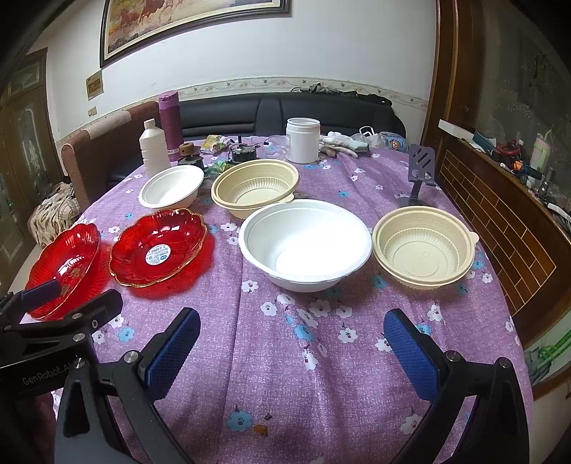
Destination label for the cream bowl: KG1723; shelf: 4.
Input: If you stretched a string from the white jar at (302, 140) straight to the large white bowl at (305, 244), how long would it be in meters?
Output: 0.310m
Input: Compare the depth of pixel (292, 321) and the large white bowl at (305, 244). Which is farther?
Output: the large white bowl at (305, 244)
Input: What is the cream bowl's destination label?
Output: The cream bowl's destination label is KG1723.
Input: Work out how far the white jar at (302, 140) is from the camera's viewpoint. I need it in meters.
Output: 0.483m
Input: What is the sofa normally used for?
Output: It is normally used for sitting on.
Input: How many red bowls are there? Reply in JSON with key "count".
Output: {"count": 2}
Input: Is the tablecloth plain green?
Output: No, it's purple with flowers.
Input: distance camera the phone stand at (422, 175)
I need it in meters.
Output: 0.359m
